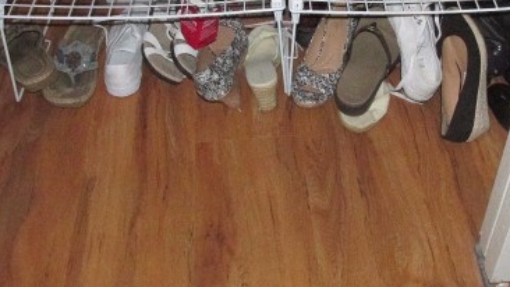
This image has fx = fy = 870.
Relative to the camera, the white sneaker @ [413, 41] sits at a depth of 5.5 feet.
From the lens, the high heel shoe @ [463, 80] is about 5.3 feet away.
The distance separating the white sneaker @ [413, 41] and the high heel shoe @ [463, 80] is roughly 0.4 feet.
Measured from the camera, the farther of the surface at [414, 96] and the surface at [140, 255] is the surface at [414, 96].
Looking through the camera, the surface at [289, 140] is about 5.4 feet away.
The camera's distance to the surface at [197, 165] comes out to 5.2 feet.
